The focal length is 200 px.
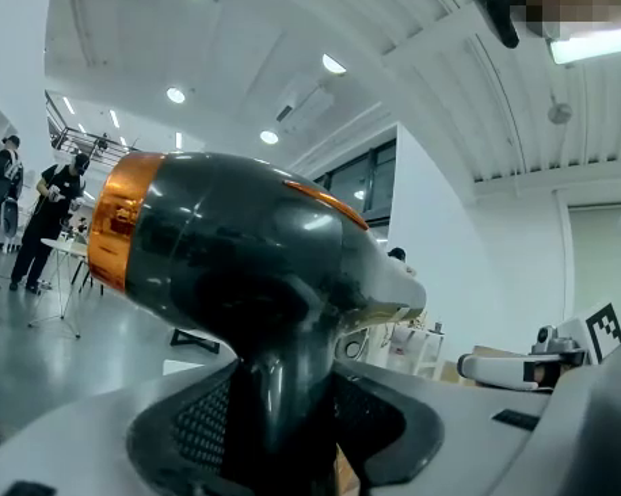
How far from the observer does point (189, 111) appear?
522.7 cm

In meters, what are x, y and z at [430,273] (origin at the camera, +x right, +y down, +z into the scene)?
(1.569, 0.310, 2.493)

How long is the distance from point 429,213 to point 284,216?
3.260 meters

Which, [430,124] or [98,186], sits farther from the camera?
[98,186]

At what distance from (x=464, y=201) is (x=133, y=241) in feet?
10.302

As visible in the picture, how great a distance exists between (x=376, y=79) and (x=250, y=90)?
17.189 feet

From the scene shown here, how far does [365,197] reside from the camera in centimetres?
455.0

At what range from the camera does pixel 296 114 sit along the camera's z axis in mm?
4927

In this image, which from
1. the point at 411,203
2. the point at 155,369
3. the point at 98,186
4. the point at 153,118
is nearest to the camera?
the point at 155,369

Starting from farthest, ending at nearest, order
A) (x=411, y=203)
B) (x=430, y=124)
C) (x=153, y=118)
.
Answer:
(x=153, y=118) → (x=411, y=203) → (x=430, y=124)

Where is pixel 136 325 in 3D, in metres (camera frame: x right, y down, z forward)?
(-1.842, 0.829, 1.608)

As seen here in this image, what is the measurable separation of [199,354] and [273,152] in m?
6.834

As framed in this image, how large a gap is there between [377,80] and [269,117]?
216.15 inches

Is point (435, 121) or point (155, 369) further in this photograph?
point (435, 121)

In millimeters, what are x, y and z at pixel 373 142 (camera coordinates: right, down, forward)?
(1529, -2488, 4542)

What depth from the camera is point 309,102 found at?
176.16 inches

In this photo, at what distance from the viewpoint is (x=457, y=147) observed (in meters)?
1.824

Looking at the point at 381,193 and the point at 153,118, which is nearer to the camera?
the point at 381,193

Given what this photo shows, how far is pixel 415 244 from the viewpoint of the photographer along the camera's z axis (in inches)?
110.35

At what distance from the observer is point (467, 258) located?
2196 millimetres

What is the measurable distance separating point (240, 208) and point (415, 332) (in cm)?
244.9

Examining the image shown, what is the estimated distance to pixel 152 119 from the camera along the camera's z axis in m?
5.032

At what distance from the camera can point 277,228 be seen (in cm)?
7.8
